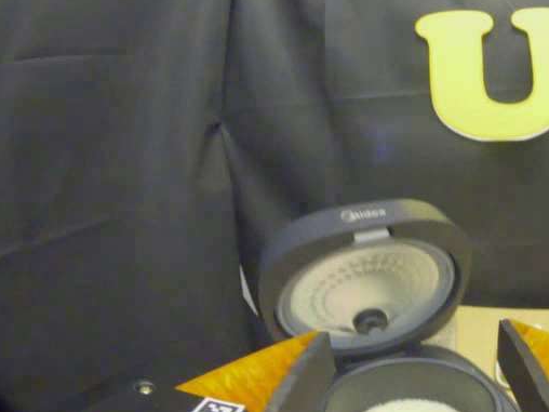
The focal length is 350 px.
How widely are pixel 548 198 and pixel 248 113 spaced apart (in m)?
0.77

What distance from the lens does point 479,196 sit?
25.30 inches

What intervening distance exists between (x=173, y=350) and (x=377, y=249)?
73.0 cm

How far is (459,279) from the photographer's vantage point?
34.7 centimetres

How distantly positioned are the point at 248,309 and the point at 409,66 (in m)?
0.88

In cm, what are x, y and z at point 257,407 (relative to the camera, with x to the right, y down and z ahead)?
(-1.3, 7.0, 9.3)

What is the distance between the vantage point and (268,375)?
0.11m

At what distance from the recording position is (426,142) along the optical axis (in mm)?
674

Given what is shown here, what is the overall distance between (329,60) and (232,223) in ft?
1.77

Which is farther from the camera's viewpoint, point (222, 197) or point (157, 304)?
point (222, 197)

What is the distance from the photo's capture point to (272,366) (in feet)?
0.40

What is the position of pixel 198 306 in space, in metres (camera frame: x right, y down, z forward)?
(-0.220, 0.293, 0.872)

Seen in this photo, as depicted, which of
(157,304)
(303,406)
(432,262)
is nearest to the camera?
(303,406)

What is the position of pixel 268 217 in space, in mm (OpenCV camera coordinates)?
(-17, 36, 944)

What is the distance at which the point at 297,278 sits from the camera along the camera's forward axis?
0.33 metres

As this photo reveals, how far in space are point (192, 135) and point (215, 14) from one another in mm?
388

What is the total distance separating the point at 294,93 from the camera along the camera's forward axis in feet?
2.64

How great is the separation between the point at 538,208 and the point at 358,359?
52.9cm

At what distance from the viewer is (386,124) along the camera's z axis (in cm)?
71.5

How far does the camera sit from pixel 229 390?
0.10 m

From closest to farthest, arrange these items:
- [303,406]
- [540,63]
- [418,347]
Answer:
1. [303,406]
2. [418,347]
3. [540,63]

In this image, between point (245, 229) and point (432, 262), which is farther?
point (245, 229)

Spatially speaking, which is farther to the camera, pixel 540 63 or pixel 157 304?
pixel 157 304
